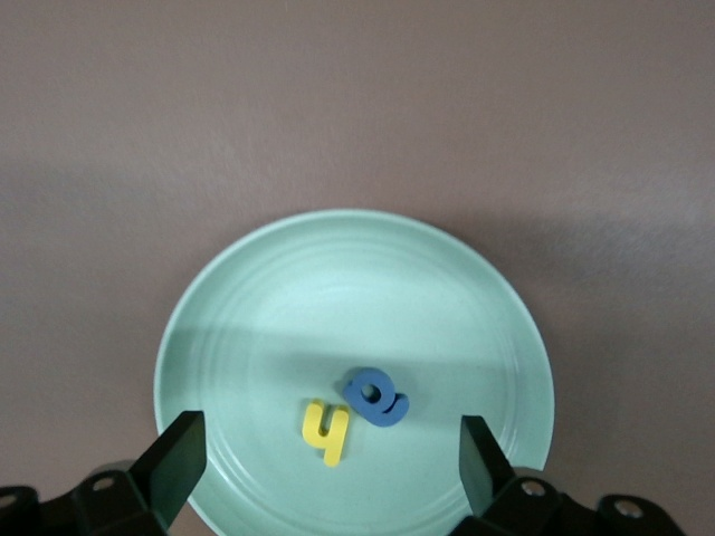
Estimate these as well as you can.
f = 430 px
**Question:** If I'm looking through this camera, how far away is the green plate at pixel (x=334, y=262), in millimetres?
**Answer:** Depth: 224mm.

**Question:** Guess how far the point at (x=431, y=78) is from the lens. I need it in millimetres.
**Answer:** Estimated at 218mm.

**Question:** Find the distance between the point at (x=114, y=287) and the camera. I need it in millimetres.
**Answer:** The depth is 241mm.

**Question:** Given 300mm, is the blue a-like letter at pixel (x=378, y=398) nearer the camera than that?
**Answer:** Yes

